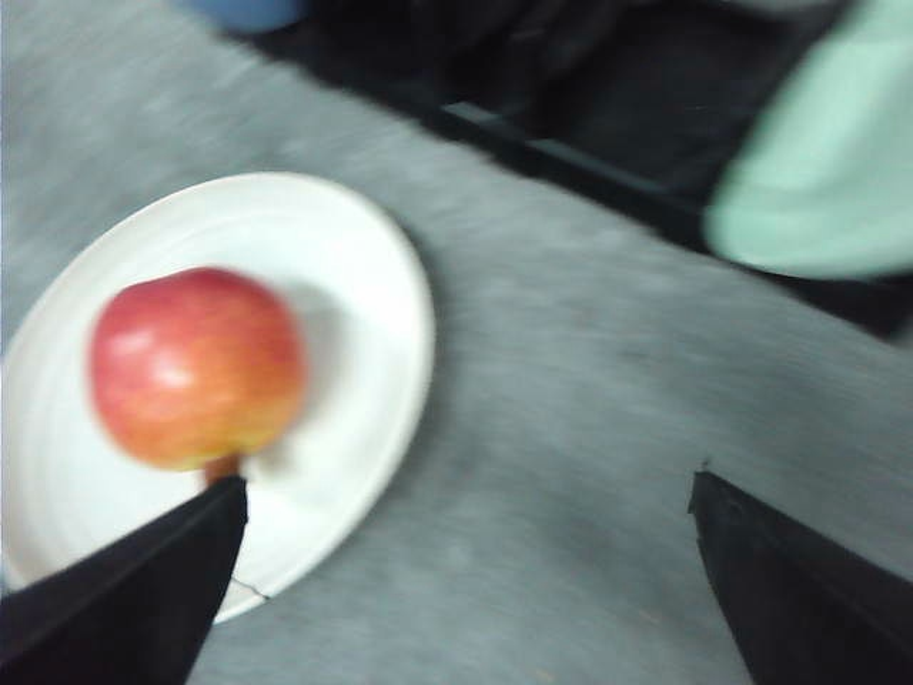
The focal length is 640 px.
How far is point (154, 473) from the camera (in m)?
0.28
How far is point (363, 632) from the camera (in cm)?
23.9
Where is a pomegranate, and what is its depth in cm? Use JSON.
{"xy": [197, 364], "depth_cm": 21.9}
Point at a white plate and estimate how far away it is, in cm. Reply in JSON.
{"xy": [358, 286], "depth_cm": 29.0}
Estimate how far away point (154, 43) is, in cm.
40.5
